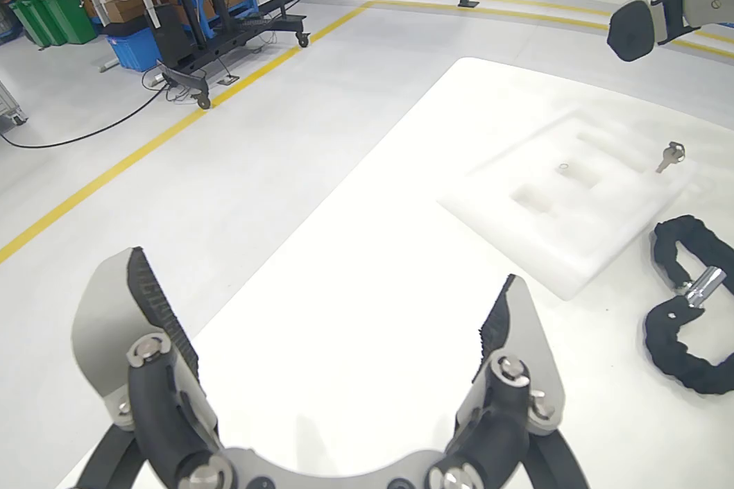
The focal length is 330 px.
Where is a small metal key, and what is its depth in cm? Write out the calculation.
Location: (675, 151)
Opposite edges: (660, 173), (681, 144)
Span in the image = sqrt((681 - 660)**2 + (173 - 144)**2) = 36 px
Real span ~ 4.6 cm
Distance = focal length * real span / span in the image = 330 * 4.6 / 36 = 42.2 cm
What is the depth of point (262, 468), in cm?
6.4
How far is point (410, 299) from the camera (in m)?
0.36
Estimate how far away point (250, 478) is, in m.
0.06
